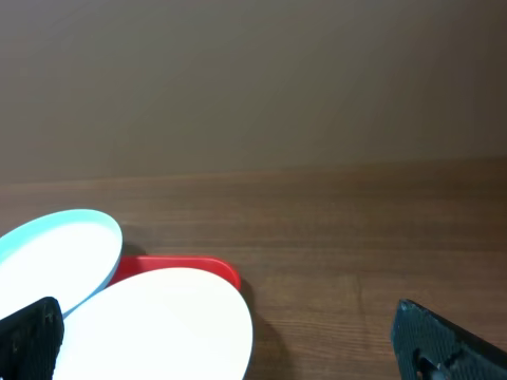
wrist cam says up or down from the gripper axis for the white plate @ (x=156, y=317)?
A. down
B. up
A. down
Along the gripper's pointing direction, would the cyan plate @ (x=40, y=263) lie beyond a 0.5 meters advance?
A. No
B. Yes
A. No
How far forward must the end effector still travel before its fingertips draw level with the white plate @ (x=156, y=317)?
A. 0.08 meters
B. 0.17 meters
B. 0.17 meters
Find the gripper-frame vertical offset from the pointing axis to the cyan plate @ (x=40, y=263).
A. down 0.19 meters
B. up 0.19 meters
A. down 0.19 meters
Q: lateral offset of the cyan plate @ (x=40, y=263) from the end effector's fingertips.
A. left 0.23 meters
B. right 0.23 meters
A. left 0.23 meters
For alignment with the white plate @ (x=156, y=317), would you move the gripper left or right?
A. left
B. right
A. left
